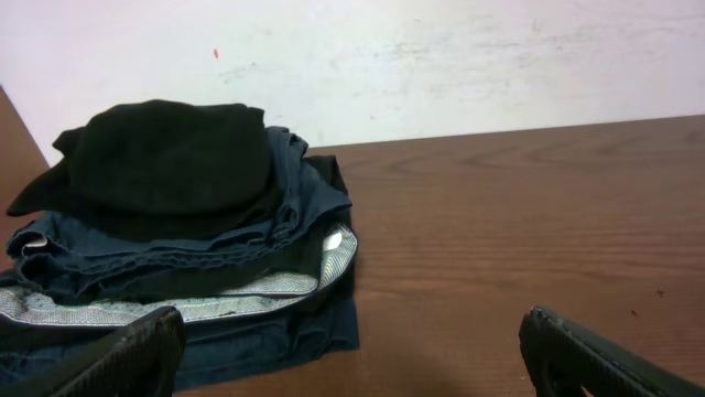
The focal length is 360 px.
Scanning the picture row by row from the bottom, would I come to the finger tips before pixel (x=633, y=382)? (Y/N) N.
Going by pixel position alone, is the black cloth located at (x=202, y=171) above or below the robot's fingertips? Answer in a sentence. In the image, the black cloth located at (x=202, y=171) is above the robot's fingertips.
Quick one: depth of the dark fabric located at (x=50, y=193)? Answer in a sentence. I'd estimate 27.5 centimetres.
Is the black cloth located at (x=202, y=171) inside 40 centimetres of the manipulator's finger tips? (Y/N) Y
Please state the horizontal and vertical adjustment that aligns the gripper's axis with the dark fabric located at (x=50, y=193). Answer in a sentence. To center the dark fabric located at (x=50, y=193) on the tool axis, the gripper moves 23.7 centimetres to the left and 4.5 centimetres down.
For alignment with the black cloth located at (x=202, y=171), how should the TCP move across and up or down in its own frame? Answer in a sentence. Go 13.3 centimetres to the left and 4.2 centimetres down.
